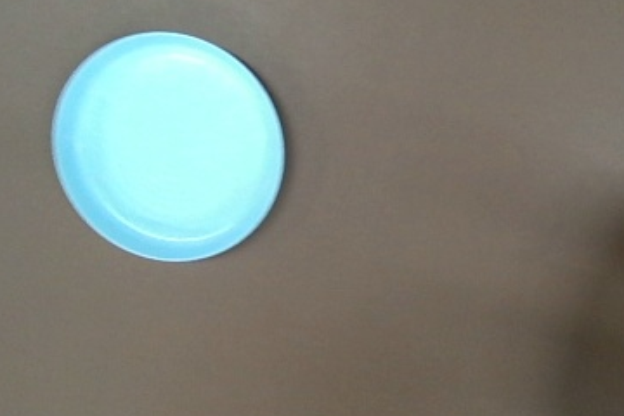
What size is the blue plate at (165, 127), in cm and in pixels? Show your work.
True size ≈ 18.7 cm
Edge pixels: (52, 147), (283, 147)
Size in pixels = 283 - 52 = 231 px
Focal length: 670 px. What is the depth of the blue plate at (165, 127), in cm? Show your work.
Distance from the camera = focal length × true size / size in pixels = 670 × 18.7 / 231 = 54.2 cm
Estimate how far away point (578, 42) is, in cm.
55.3
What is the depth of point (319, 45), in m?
0.548
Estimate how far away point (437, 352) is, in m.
0.612
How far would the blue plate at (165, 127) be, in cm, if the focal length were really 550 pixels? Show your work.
Distance from the camera = focal length × true size / size in pixels = 550 × 18.7 / 231 = 44.5 cm
